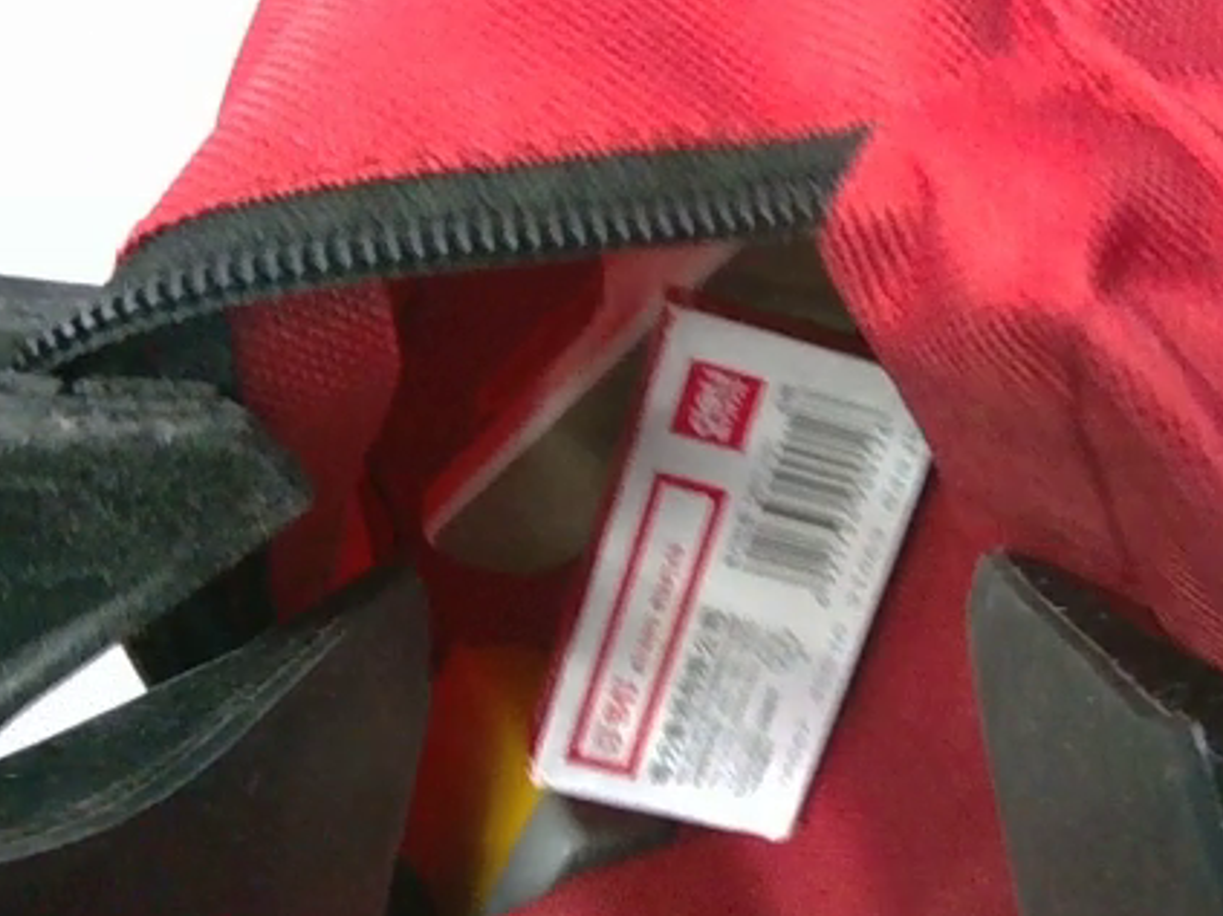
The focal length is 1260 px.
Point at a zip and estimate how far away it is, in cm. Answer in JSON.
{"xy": [484, 218], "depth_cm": 9.0}
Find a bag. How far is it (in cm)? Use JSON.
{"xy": [1129, 15], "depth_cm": 10.1}
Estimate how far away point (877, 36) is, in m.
0.097
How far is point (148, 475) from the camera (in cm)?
9.3
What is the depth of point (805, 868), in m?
0.169
